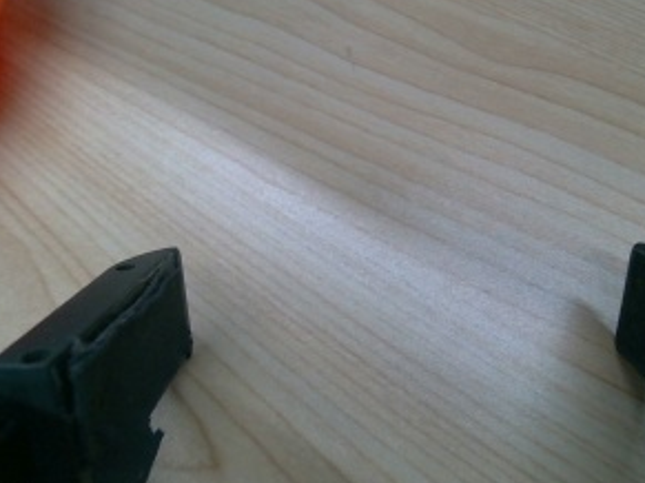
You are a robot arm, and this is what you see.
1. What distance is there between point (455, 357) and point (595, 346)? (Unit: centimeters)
Around 2.9 centimeters, point to point.
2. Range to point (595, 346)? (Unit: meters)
0.095 meters.
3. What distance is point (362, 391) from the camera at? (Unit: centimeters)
Close to 9.6 centimeters.
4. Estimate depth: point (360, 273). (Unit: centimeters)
I'd say 10.7 centimeters.
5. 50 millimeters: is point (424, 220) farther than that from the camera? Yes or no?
yes
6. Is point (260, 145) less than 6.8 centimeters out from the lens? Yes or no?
no
